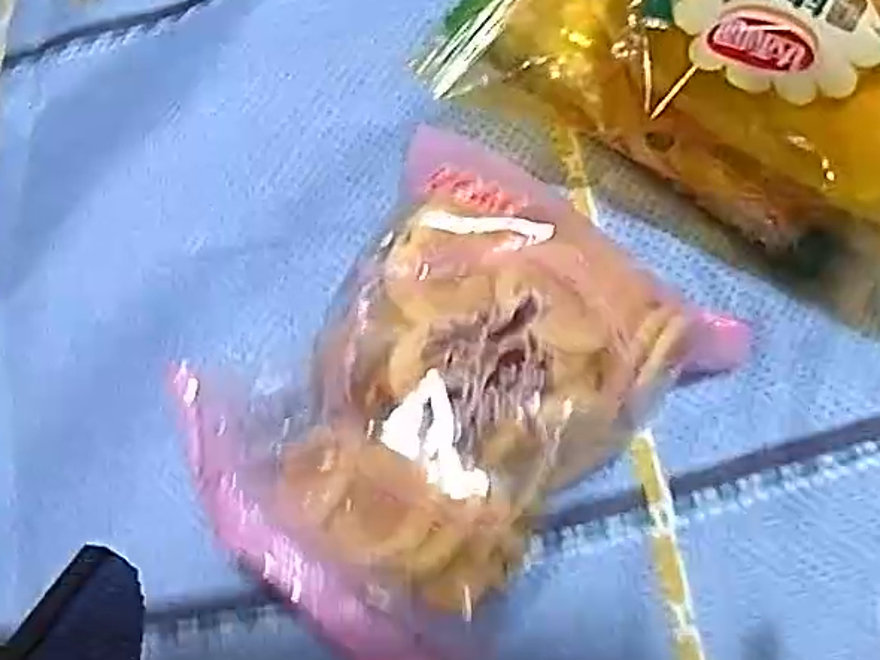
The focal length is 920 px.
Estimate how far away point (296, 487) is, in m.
0.16
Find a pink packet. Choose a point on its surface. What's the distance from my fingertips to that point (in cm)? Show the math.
Where the fingertips would meet: at (507, 547), depth ≈ 13.1 cm
Pink packet: at (492, 347), depth ≈ 15.6 cm
Forward = object depth - fingertip depth = 15.6 - 13.1 = 2.5 cm
Right of the fingertips ≈ -0.2 cm
Down from the fingertips ≈ -2.8 cm
Straight-line distance = √(forward² + right² + down²) = √(2.5² + (-0.2)² + (-2.8)²) = 3.8 cm
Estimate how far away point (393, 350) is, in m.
0.15
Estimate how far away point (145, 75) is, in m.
0.22
